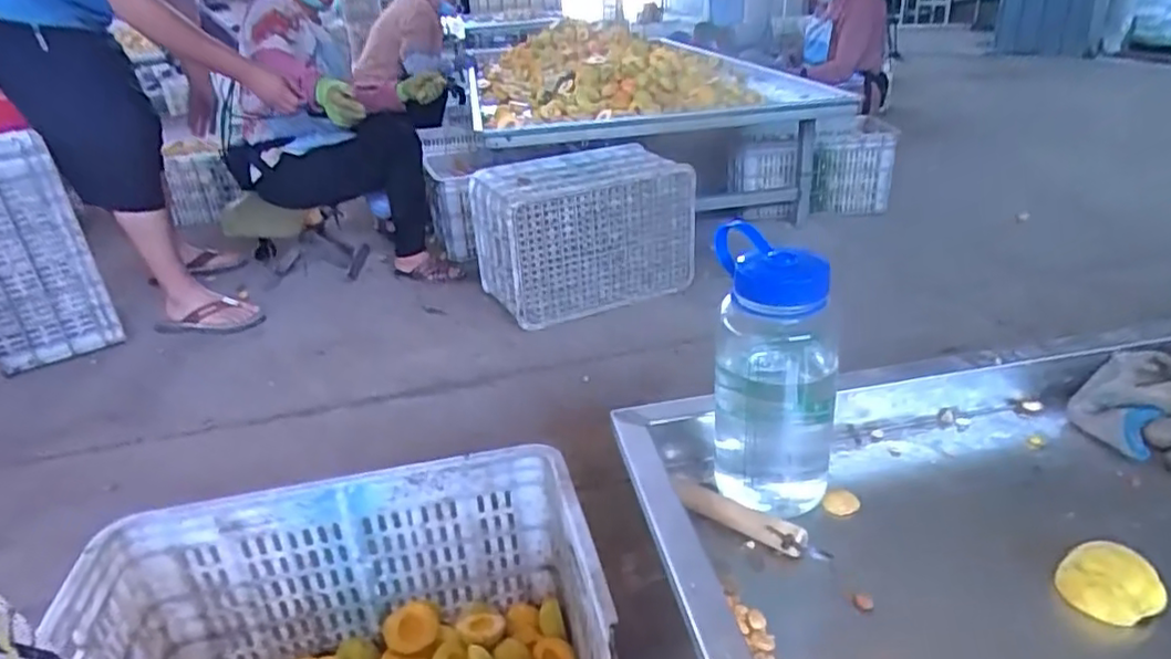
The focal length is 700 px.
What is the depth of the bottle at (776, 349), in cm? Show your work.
Endpoints: (752, 224), (752, 510)
True span ≈ 22.4 cm
Span in pixels = 510 - 224 = 286 px
Depth = focal length · true span / span in pixels = 700 · 22.4 / 286 = 54.8 cm
